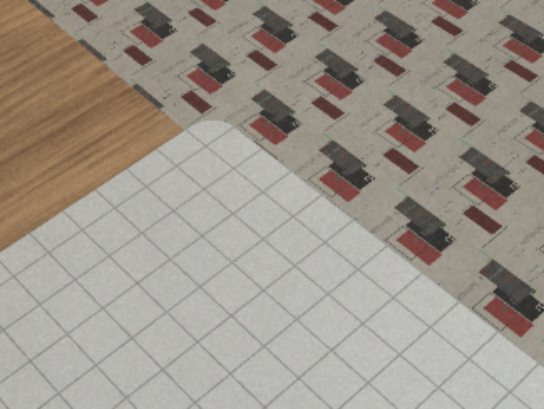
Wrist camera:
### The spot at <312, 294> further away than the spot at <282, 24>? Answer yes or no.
No.

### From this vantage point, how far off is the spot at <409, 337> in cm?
32.7

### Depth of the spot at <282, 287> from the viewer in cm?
33.5

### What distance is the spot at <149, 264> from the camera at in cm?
33.5

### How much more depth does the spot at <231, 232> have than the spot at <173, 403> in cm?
4.7

